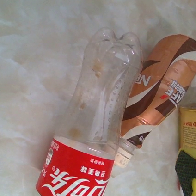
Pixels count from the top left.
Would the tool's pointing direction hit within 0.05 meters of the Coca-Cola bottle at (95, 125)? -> yes
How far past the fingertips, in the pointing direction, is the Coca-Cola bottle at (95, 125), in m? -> Approximately 0.056 meters.
